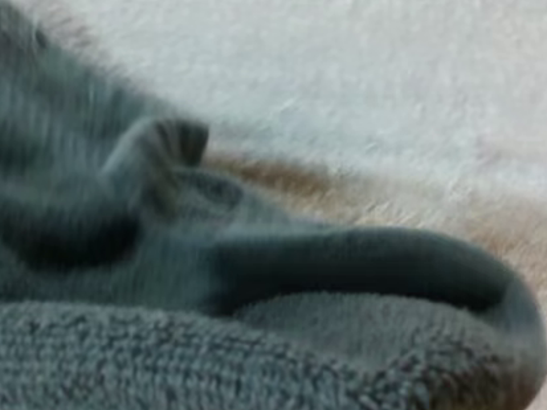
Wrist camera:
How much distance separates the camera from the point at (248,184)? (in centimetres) 34.2 cm
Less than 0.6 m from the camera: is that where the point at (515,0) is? Yes
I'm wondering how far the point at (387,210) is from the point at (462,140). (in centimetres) 4.1 cm
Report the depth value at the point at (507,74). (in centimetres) 32.2 cm
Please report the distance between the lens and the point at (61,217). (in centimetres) 32.7 cm
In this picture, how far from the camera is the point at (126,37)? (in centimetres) 37.4 cm
